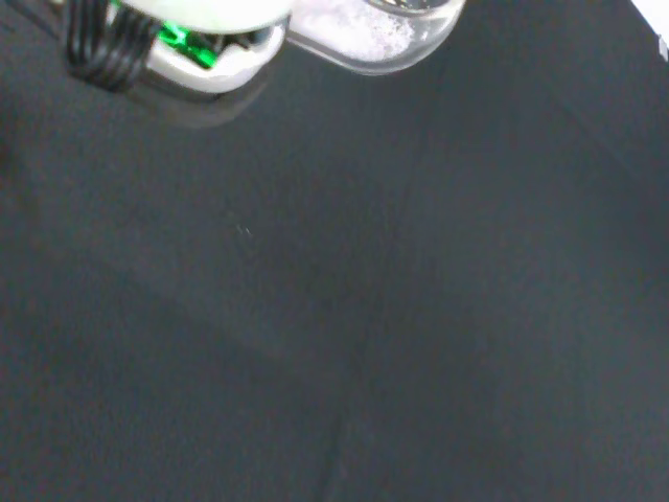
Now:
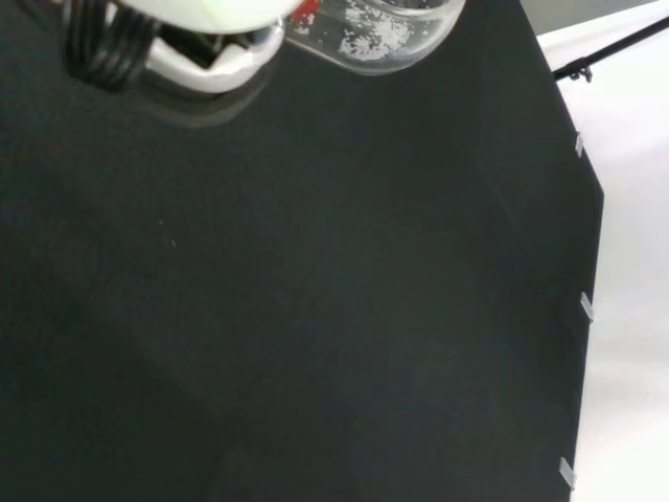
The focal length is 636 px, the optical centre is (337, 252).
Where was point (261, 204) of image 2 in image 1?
[327, 178]
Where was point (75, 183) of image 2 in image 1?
[141, 192]
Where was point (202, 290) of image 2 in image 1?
[285, 272]
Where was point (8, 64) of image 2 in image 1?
[54, 93]
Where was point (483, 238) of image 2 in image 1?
[575, 167]
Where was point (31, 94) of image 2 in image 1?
[82, 117]
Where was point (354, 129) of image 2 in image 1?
[408, 83]
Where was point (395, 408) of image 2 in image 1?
[514, 358]
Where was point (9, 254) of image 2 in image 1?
[94, 270]
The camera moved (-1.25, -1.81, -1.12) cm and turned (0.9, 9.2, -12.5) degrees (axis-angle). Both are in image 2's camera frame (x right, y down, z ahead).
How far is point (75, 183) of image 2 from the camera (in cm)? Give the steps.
In image 1: (141, 192)
Lens distortion: small
Without the rotation = (141, 192) rotated by (-0.9, -9.2, 12.5) degrees = (42, 143)
Shift in y = 143 - 183 = -40 px
Pixels from centre = 143 - 252 = -109 px
Depth = (focal length · move down - pixels from centre · move ahead) / shift = (636 · (-1.81) - (-109) · (-1.12)) / (-40) = (-1151.16 - 122.08) / (-40) = -1273.24 / (-40) = 31.8 cm
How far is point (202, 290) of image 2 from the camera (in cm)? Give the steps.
In image 1: (285, 272)
Lens distortion: small
Without the rotation = (285, 272) rotated by (-0.9, -9.2, 12.5) degrees = (176, 259)
Shift in y = 259 - 290 = -31 px
Pixels from centre = 259 - 252 = 7 px
Depth = (focal length · move down - pixels from centre · move ahead) / shift = (636 · (-1.81) - 7 · (-1.12)) / (-31) = (-1151.16 - (-7.84)) / (-31) = -1143.32 / (-31) = 36.9 cm
